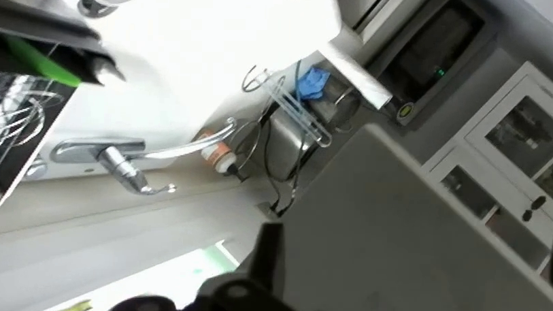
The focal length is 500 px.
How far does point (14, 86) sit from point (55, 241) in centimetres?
37.5

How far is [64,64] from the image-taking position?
0.61 meters

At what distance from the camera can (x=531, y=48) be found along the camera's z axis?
1958 millimetres

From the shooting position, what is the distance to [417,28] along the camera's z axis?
2.00 m

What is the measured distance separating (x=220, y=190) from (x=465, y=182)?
108.8cm

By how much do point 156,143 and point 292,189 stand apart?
2.111 ft

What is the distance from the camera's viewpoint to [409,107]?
2005 mm

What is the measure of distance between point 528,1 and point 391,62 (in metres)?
0.62

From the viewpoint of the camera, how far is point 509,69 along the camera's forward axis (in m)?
2.11

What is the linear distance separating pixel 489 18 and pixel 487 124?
435mm

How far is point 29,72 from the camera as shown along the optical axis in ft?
1.85

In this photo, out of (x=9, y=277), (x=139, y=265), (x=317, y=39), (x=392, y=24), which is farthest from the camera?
(x=392, y=24)

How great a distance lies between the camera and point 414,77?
207.7 cm

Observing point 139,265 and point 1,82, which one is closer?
point 1,82

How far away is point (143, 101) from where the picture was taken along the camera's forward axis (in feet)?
3.40

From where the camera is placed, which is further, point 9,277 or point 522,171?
point 522,171

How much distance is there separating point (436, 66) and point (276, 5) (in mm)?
1132

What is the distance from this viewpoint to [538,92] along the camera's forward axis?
1.96 metres

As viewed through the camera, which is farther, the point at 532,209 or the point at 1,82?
the point at 532,209

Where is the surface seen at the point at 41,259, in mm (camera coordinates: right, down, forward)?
(-397, 179, 888)

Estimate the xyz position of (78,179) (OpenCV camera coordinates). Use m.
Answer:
(-0.418, 0.052, 1.109)

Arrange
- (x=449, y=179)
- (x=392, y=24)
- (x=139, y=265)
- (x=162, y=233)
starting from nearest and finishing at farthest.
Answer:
(x=139, y=265) < (x=162, y=233) < (x=392, y=24) < (x=449, y=179)

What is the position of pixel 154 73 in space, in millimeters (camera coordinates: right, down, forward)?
(-231, -157, 996)
